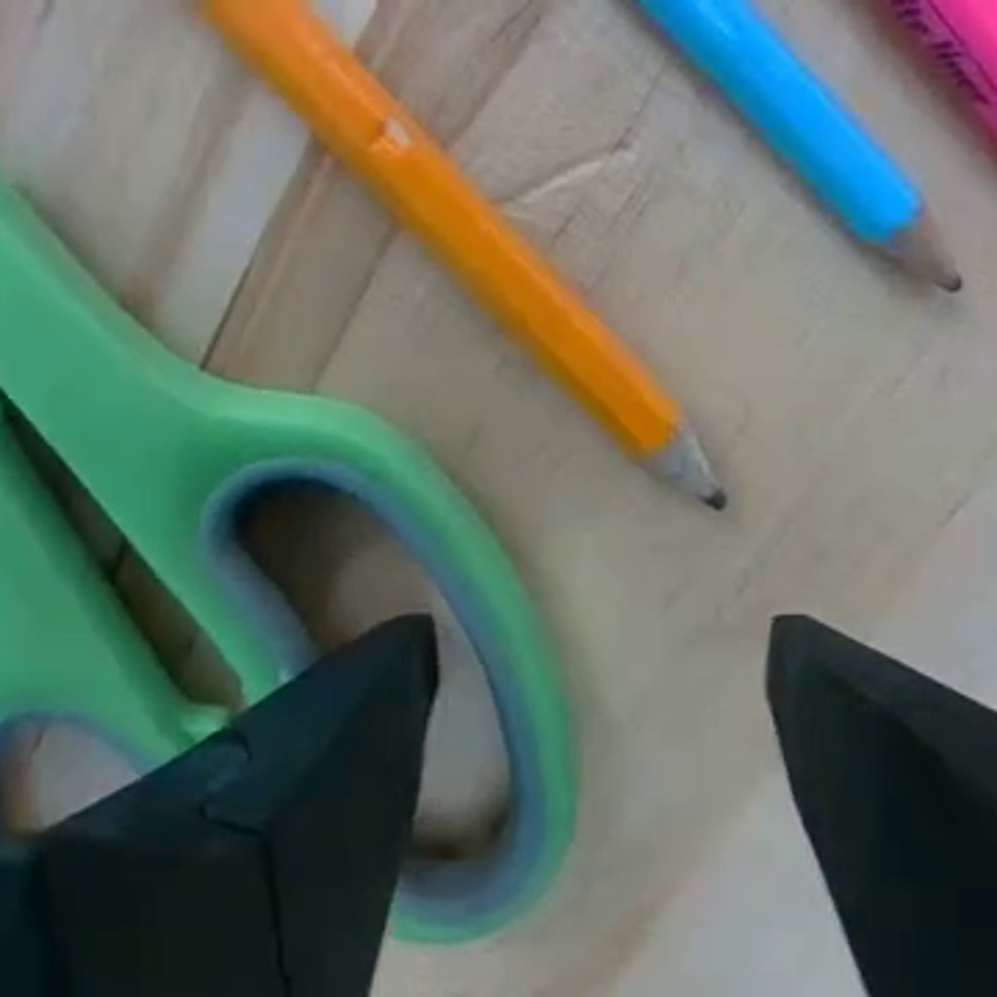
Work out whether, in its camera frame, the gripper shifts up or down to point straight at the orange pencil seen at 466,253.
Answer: up
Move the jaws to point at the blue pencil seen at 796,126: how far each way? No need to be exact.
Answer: right by 17 mm and up by 60 mm
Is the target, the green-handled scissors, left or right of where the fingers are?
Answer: left
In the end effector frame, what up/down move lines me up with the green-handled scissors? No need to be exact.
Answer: up by 22 mm
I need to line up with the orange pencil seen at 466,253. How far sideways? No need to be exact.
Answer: left by 16 mm
